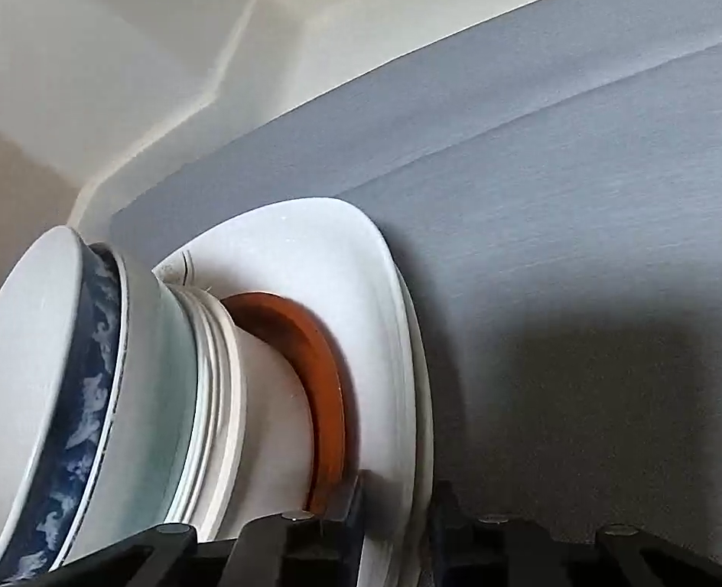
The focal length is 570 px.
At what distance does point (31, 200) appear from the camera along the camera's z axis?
368 millimetres

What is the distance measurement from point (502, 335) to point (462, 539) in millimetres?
102

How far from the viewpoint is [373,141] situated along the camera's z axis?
0.275 meters

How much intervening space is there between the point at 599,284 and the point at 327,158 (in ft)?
0.541

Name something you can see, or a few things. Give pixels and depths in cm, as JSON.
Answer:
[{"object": "mat", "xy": [707, 227], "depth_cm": 15.6}]

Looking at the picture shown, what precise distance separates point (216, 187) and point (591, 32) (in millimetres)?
227

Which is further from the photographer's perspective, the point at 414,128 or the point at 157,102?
the point at 157,102

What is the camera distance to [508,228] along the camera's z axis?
0.203 m

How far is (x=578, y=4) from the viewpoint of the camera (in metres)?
0.237

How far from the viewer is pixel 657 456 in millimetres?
137

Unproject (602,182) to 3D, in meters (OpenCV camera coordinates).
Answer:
(0.084, -0.041, 0.188)

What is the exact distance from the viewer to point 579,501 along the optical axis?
0.477ft

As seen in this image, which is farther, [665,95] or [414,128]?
[414,128]

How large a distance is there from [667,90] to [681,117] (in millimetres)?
16

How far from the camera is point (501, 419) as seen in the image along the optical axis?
17.3cm

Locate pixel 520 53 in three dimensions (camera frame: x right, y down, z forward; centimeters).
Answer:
(7.2, -11.4, 24.3)

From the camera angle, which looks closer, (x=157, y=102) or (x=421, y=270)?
(x=421, y=270)

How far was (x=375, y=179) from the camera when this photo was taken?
0.261 m
